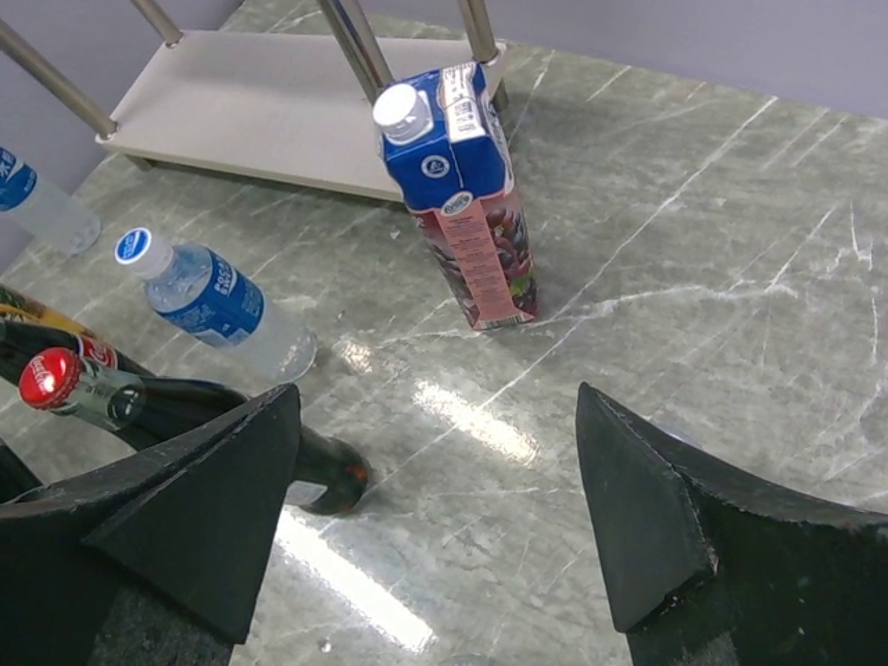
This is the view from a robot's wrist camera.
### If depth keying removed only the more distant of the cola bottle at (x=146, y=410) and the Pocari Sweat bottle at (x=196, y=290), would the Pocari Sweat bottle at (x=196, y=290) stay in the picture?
No.

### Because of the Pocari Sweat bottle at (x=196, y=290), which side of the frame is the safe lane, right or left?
Right.

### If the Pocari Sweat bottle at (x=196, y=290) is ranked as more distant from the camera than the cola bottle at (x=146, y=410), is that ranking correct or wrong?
Correct.

